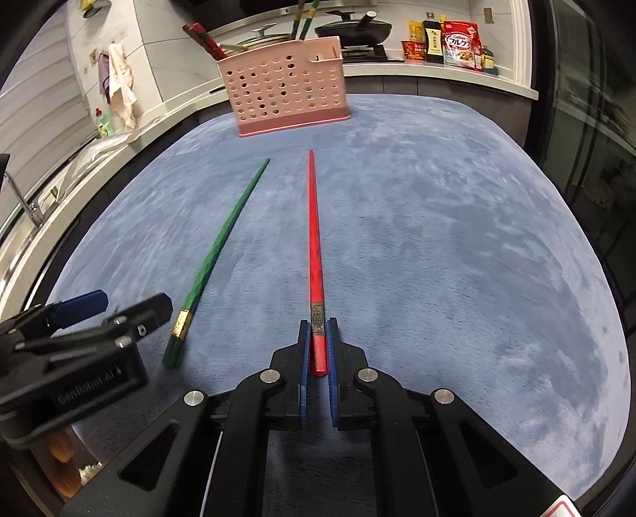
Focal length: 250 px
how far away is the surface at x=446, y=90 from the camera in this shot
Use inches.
23.5 in
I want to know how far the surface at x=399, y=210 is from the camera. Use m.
0.180 m
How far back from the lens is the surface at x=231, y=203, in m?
0.221 m
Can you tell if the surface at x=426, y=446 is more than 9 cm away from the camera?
no
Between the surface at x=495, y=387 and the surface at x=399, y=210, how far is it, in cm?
14.1 cm
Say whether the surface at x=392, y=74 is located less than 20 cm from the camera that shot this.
no
